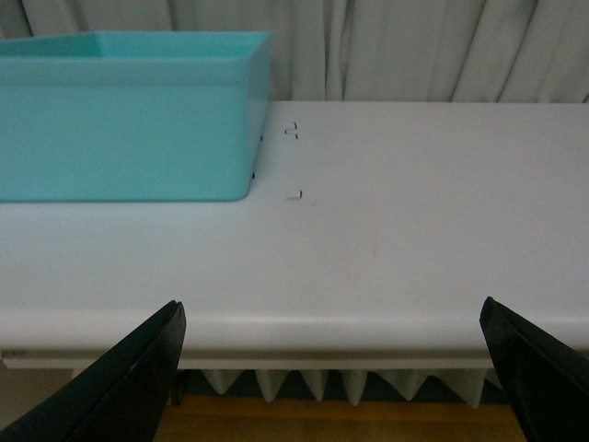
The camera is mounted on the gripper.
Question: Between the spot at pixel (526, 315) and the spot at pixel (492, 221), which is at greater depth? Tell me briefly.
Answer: The spot at pixel (492, 221) is further.

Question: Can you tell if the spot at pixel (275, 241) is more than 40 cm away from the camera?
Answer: no

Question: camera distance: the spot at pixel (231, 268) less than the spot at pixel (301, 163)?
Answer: yes

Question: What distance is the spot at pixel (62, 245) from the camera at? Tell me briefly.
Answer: Approximately 28.5 cm.

